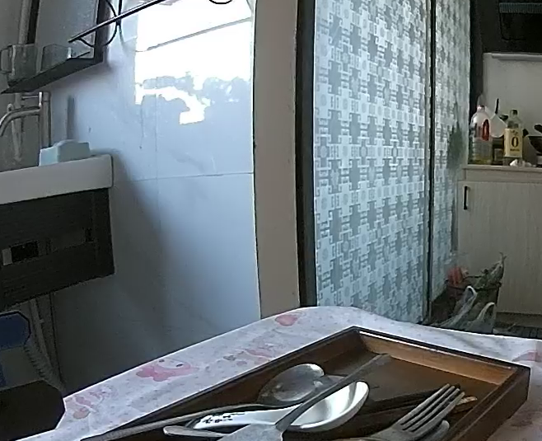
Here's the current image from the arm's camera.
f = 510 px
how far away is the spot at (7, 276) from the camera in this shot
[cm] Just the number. 90.6
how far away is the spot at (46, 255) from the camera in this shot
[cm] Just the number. 97.3
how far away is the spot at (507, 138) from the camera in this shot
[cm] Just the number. 210.6
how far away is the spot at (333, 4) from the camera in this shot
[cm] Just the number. 113.4
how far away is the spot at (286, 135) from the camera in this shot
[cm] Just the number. 93.1
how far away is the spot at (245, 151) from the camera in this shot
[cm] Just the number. 85.4
